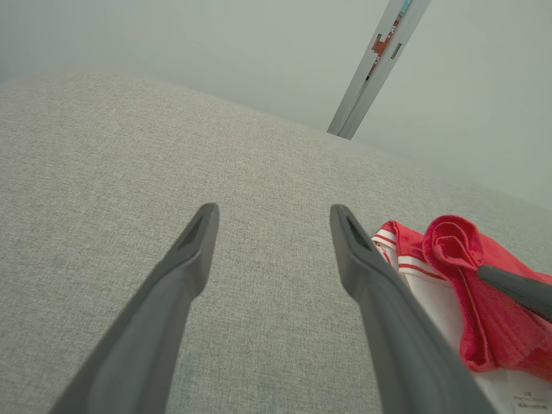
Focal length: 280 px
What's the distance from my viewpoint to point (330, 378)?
The depth is 18.3 cm.
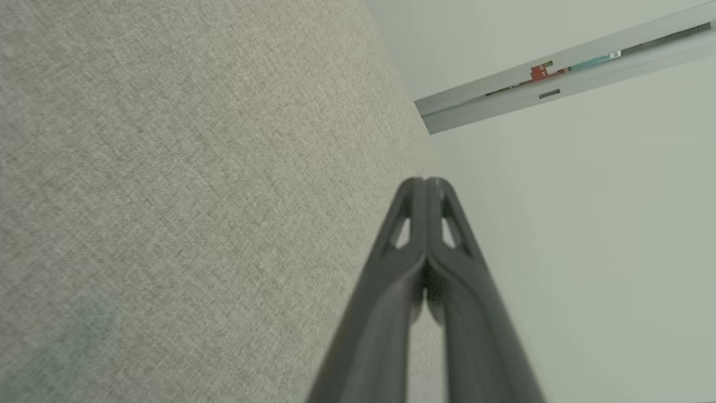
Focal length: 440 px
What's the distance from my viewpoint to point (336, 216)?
The depth is 26.4 cm.
